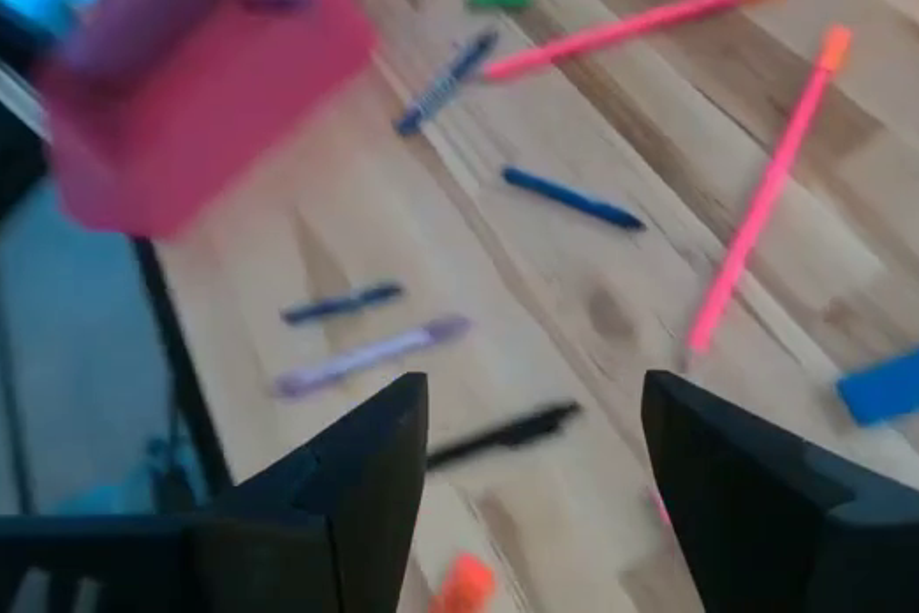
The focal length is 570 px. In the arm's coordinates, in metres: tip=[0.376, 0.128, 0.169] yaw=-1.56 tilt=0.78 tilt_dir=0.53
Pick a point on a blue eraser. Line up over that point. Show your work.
Blue eraser: pixel (911, 379)
Where the gripper would land: (682, 440)
Error right in the image: about 0.090 m
Error up in the image: about 0.021 m
Image right, in the arm's axes = (cos(yaw), sin(yaw)) = (cos(-1.56), sin(-1.56)) = (0.011, -1.000)
Image up, in the arm's axes = (-sin(yaw), cos(yaw)) = (1.000, 0.011)
Move = error right * image right + error up * image up = 0.090 * (0.011, -1.000) + 0.021 * (1.000, 0.011) = (0.022, -0.090) m
New position = tip + move = (0.376, 0.128) + (0.022, -0.090) = (0.398, 0.038) m
Length of the move = sqrt(0.022^2 + (-0.090)^2) = 0.093 m
Lined up to begin with (within 0.02 m)? 0.093 >= 0.02, so no
